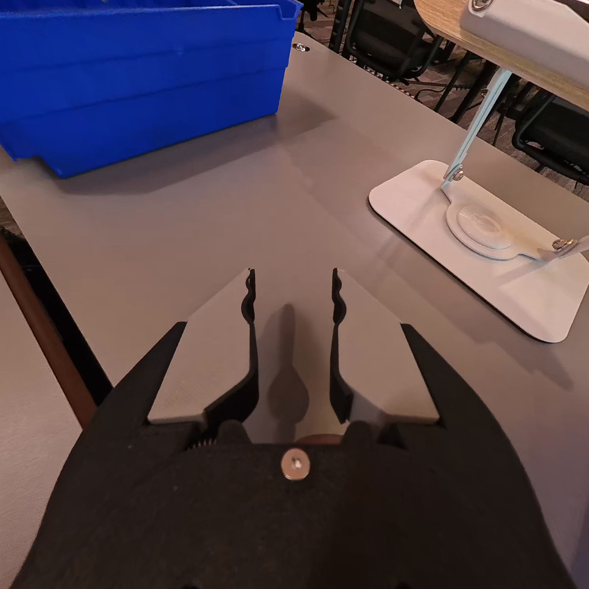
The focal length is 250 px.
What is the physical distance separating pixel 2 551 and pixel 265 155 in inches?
13.32

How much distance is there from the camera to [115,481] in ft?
0.165

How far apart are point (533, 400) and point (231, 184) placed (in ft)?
1.043

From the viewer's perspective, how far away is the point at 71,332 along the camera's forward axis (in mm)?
160

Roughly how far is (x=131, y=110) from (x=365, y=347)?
276 mm

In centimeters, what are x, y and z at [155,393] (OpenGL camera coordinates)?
(-3.8, -2.7, -6.7)

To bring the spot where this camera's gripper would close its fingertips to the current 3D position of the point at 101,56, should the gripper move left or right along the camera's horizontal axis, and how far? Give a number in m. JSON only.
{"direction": "left", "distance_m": 0.138}

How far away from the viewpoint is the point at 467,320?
214mm

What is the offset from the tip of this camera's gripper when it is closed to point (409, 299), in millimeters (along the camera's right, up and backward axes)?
(100, -19, -63)

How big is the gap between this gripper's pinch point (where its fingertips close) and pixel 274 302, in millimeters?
48

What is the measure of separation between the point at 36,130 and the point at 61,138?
15mm

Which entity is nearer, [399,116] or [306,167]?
[306,167]

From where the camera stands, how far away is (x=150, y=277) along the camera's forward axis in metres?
0.185

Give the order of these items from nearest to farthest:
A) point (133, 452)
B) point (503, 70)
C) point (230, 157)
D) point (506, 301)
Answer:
point (133, 452)
point (503, 70)
point (506, 301)
point (230, 157)

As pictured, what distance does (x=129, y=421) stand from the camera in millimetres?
60

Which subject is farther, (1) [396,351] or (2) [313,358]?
(2) [313,358]

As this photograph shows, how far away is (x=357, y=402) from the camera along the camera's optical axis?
6.7cm

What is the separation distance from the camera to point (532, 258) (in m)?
0.265

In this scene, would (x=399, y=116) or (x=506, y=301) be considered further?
(x=399, y=116)

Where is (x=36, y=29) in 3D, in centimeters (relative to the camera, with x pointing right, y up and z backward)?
(-15.6, 15.9, -14.9)

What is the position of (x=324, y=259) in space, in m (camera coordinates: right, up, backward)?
(0.027, 0.031, -0.223)

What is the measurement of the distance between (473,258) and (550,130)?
5.404ft

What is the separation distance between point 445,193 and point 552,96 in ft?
5.048

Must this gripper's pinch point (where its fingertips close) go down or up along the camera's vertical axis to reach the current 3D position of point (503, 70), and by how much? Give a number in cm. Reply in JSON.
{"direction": "up", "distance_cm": 14.2}

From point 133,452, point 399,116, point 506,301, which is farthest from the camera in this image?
point 399,116

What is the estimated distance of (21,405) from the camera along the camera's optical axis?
5.31 inches

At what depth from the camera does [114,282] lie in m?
0.179
